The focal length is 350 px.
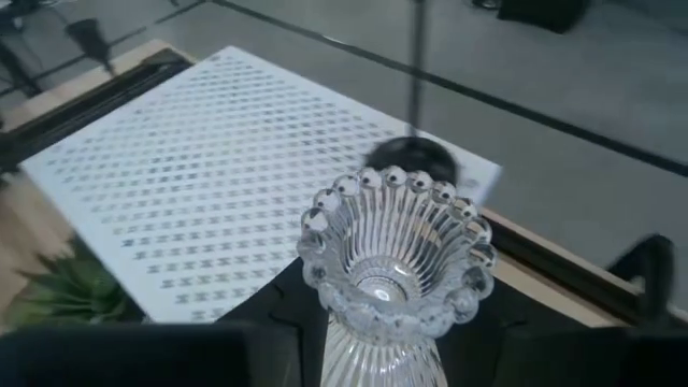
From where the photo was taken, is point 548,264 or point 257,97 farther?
point 548,264

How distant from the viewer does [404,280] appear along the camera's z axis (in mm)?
98

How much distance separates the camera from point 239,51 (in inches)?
15.04

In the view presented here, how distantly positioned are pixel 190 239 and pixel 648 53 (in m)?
2.467

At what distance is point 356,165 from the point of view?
0.270 m

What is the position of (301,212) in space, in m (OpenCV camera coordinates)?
(-0.030, 0.011, 0.246)

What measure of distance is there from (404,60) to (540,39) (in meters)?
0.799

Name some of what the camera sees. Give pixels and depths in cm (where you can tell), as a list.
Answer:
- held glass holder (392, 263)
- stand (413, 159): 23.4 cm

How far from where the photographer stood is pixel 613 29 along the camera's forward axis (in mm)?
2003

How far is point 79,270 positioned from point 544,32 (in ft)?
8.115

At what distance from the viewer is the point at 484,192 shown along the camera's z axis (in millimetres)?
247

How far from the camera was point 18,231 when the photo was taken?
0.438m

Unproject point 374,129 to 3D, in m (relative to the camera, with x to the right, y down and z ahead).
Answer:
(0.025, -0.056, 0.293)

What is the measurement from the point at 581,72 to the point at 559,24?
0.466 m

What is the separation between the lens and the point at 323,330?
83 millimetres

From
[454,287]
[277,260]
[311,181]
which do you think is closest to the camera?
[454,287]

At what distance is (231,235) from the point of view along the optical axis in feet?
0.775

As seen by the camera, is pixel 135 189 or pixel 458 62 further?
pixel 458 62
